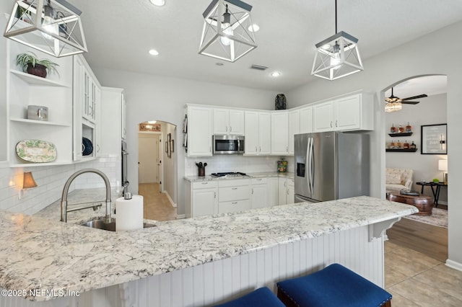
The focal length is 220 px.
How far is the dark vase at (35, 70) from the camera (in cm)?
180.4
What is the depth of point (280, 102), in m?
5.348
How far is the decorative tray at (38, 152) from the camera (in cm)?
181.6
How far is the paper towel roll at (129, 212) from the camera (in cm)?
97.0
